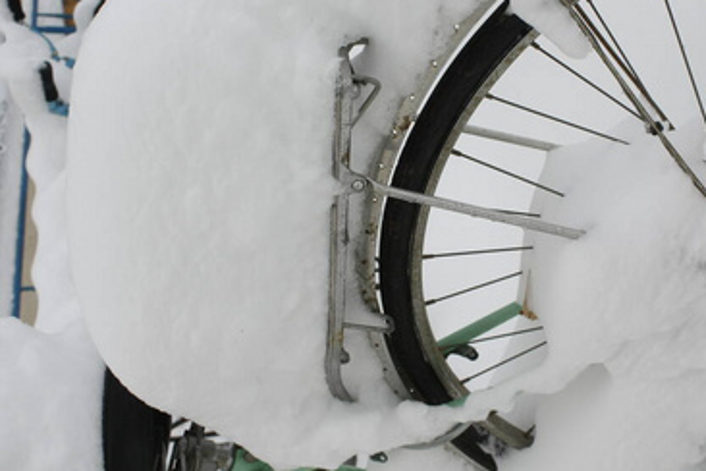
Guess the length of the chrome metal part seen at x=342, y=217. 0.290 m.
